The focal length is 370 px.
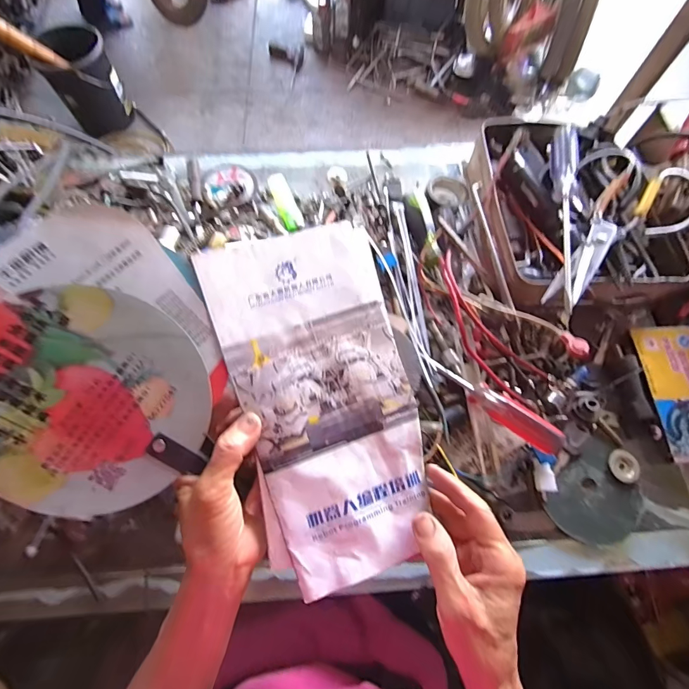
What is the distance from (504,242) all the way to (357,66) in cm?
219.7

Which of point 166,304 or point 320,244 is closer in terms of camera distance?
point 166,304

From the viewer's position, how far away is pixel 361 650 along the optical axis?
1.420 ft

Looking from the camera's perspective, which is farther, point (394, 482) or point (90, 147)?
point (90, 147)

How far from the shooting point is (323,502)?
0.281 metres

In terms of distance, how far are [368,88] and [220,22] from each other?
3.147 feet

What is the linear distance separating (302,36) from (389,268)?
7.899ft

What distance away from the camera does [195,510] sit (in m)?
0.259

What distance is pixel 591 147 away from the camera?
1.455 feet

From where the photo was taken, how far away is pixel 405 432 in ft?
0.966

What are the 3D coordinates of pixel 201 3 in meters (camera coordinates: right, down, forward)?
(-0.759, -1.805, 1.961)

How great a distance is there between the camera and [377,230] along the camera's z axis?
472 millimetres

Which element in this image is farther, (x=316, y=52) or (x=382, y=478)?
(x=316, y=52)

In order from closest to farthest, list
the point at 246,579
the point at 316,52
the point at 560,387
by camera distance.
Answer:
the point at 246,579 → the point at 560,387 → the point at 316,52

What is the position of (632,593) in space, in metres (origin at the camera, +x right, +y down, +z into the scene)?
(0.752, 0.648, 0.966)

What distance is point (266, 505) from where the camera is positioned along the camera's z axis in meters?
0.280

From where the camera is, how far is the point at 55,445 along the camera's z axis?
0.254 m

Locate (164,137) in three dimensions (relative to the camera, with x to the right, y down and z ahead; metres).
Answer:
(-0.863, -0.994, 1.781)

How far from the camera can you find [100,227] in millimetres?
256

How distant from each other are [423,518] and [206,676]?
0.212 m

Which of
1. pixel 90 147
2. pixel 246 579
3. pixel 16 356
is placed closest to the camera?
pixel 16 356

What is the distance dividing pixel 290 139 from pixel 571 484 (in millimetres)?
1928

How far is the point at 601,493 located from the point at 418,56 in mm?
2455
